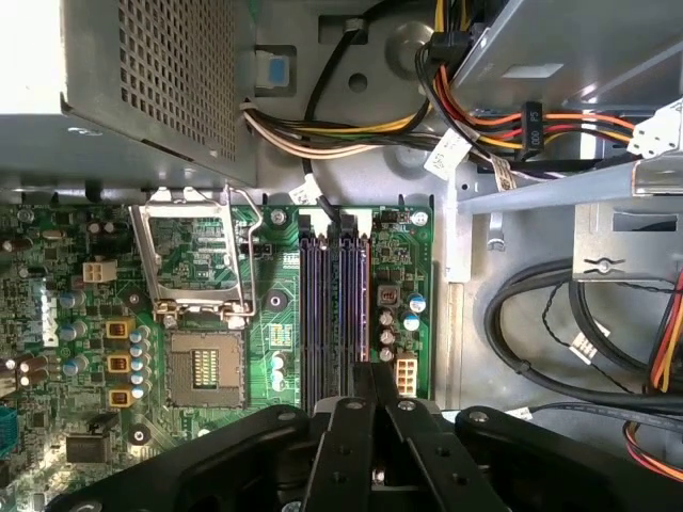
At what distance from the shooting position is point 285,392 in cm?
22.5

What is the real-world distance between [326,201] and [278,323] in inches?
2.70

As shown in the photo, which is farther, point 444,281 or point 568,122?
point 444,281

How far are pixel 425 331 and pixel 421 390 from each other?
0.032m

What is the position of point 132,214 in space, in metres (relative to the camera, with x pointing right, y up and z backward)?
(-0.096, 0.021, -0.193)

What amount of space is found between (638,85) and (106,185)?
0.240 m

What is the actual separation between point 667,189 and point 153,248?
0.650 ft

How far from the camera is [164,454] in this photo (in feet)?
0.299

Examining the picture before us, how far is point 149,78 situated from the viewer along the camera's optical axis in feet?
0.343

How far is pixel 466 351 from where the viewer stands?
23.6 cm

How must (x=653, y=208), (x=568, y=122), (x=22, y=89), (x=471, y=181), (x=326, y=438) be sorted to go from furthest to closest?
(x=471, y=181), (x=568, y=122), (x=653, y=208), (x=326, y=438), (x=22, y=89)

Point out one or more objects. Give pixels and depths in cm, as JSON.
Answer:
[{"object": "ram", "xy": [349, 309], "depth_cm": 21.3}, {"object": "green motherboard", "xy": [63, 320], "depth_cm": 22.1}, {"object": "open processor socket", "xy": [204, 368], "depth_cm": 22.3}]

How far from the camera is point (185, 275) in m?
0.219

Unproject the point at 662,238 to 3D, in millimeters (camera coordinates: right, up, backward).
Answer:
(132, 9, -172)

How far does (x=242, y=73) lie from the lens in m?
0.195

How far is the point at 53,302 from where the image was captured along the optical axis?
222 mm

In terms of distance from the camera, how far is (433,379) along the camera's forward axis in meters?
0.233

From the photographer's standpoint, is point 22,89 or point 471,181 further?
point 471,181
